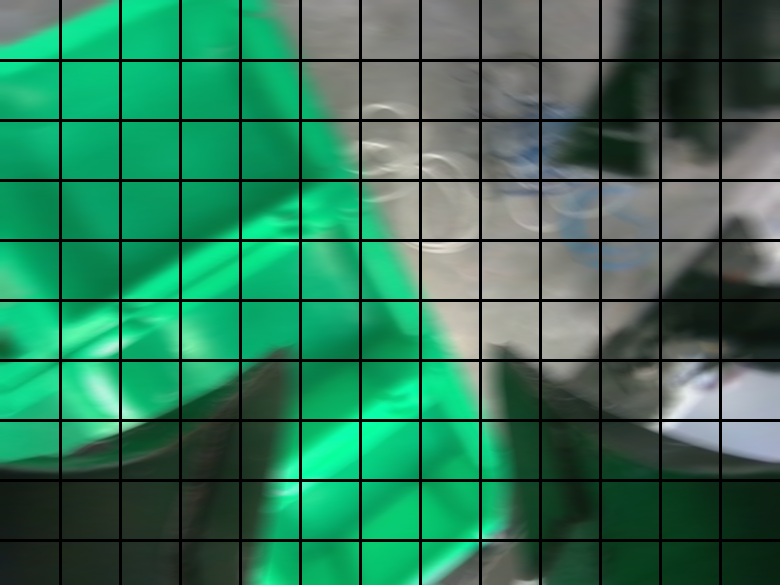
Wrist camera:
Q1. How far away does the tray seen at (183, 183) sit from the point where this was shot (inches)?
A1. 11.6

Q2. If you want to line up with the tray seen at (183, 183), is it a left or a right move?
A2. left

